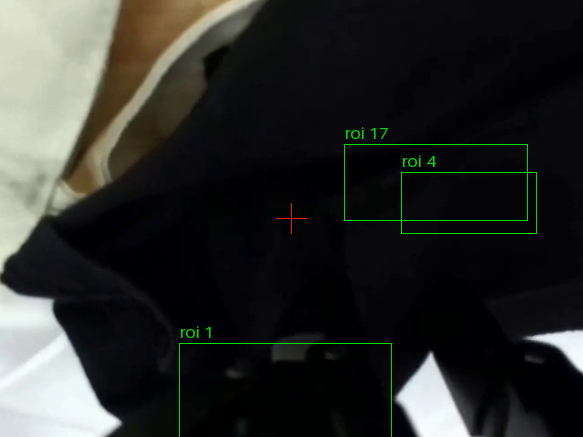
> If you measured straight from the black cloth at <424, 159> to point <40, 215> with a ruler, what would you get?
About 10.8 cm
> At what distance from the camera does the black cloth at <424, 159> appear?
About 15.3 cm
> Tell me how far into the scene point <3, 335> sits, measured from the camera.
About 21.0 cm
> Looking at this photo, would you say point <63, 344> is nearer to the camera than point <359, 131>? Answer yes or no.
No
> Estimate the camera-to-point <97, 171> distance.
About 18.3 cm
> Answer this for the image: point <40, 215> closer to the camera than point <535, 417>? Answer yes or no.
No
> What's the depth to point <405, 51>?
About 13.3 cm
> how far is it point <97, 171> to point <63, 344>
About 6.5 cm
